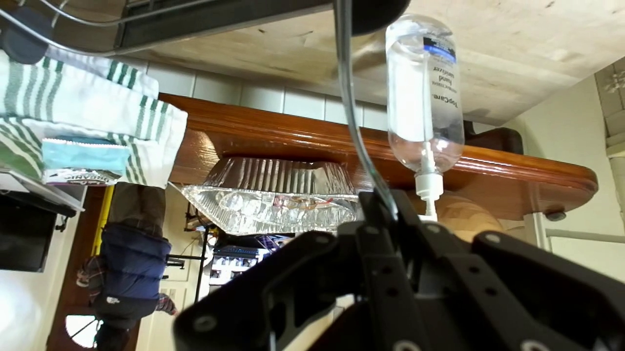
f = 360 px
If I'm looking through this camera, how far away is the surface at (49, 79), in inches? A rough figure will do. 15
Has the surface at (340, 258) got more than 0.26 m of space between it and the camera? no
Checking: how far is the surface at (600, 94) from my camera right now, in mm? 945
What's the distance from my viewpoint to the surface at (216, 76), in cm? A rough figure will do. 66
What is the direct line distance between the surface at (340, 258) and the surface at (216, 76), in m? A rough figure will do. 0.61
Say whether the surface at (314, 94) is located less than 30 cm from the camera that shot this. no
